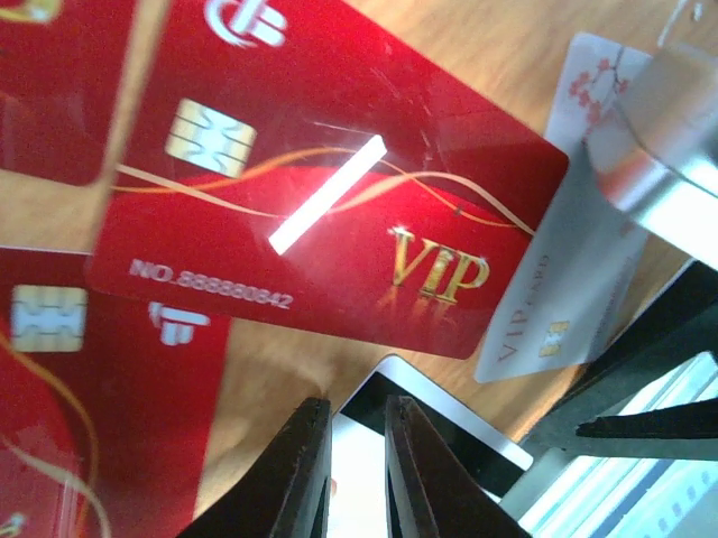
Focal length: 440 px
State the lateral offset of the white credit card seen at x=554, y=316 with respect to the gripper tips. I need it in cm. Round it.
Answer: 5 cm to the right.
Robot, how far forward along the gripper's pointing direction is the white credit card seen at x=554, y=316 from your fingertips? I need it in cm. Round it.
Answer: Roughly 3 cm.
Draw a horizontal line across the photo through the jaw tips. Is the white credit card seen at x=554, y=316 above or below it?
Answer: Above.
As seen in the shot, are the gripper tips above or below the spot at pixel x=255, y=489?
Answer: Above.
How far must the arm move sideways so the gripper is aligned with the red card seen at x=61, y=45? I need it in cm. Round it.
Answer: 4 cm to the left.
